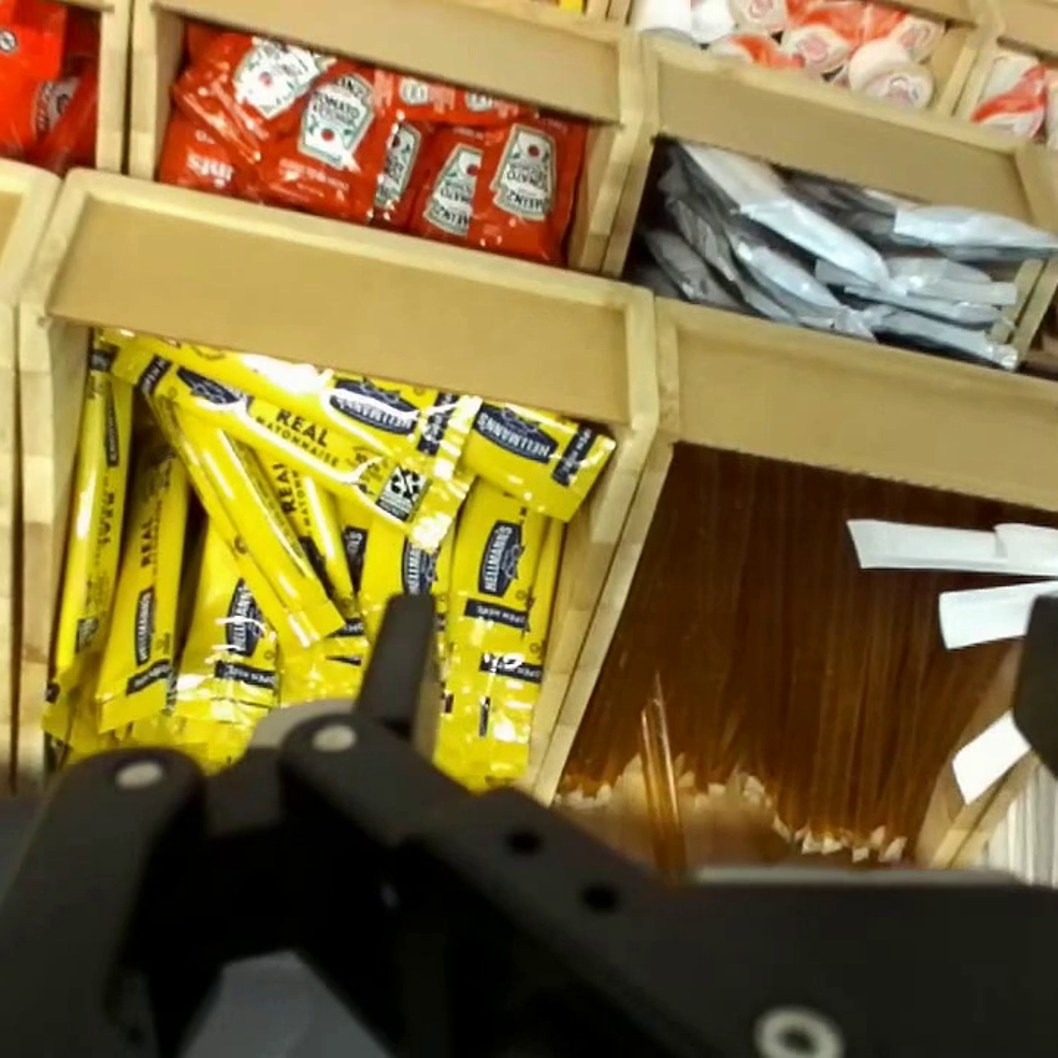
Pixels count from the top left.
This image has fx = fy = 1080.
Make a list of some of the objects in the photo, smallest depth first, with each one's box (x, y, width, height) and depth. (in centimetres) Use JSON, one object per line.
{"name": "wooden compartment organizer", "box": [16, 172, 642, 604], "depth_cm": 28.2}
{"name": "yellow mayonnaise packet", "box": [463, 403, 151, 119], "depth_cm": 30.4}
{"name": "yellow mayonnaise packet", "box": [96, 444, 94, 288], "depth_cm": 31.6}
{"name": "yellow mayonnaise packet", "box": [51, 342, 83, 344], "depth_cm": 31.6}
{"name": "yellow mayonnaise packet", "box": [154, 403, 191, 245], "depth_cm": 32.3}
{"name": "yellow mayonnaise packet", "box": [175, 520, 104, 199], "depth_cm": 33.9}
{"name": "red ketchup packet", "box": [157, 109, 87, 85], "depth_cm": 37.0}
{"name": "red ketchup packet", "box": [172, 32, 159, 134], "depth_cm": 37.0}
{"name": "red ketchup packet", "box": [259, 60, 132, 163], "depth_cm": 38.2}
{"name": "red ketchup packet", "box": [370, 116, 62, 115], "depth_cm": 39.1}
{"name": "red ketchup packet", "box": [409, 126, 76, 118], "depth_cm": 39.4}
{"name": "red ketchup packet", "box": [469, 118, 117, 145], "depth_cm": 39.5}

